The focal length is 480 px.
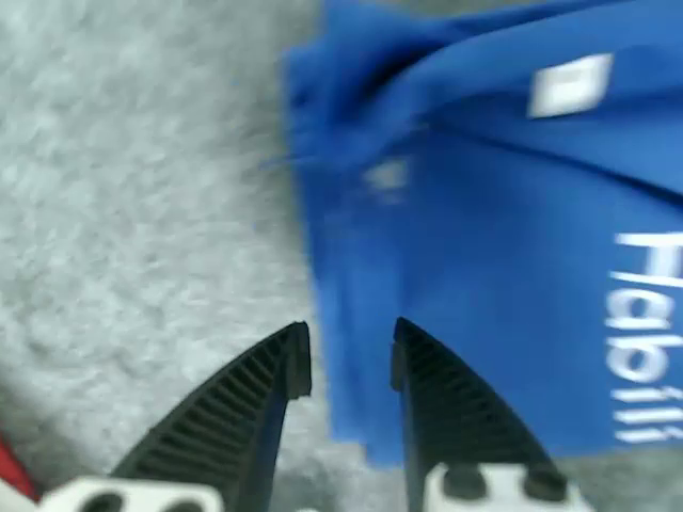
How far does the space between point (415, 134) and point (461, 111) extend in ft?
0.045

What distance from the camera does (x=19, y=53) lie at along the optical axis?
0.137 metres

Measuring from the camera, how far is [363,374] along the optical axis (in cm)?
15.8

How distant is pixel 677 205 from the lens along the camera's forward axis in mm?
140

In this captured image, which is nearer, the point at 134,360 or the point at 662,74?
the point at 662,74

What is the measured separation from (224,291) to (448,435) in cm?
9.0

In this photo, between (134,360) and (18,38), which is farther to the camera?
(134,360)

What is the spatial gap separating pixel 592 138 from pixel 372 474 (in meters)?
0.128

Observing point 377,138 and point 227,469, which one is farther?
point 377,138

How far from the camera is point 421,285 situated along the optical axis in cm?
15.0

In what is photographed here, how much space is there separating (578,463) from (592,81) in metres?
0.124

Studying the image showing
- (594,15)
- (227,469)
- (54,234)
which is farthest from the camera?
(54,234)

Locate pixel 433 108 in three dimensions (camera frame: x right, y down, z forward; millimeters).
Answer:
(26, -41, 133)

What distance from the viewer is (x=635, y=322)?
5.90 inches

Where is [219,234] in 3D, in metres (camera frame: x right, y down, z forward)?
(-0.037, -0.007, 0.149)

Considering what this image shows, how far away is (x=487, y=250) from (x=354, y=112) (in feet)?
0.186

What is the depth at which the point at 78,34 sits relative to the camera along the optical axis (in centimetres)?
13.6

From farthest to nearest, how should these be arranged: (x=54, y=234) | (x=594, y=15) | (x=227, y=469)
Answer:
(x=54, y=234)
(x=594, y=15)
(x=227, y=469)

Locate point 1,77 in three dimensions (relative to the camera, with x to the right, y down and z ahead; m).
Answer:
(-0.098, -0.052, 0.139)

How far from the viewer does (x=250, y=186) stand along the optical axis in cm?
14.5

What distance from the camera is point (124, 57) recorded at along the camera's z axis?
0.137 m

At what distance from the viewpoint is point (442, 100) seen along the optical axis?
5.15 inches

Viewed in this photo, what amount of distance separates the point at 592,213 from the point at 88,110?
15.0 centimetres
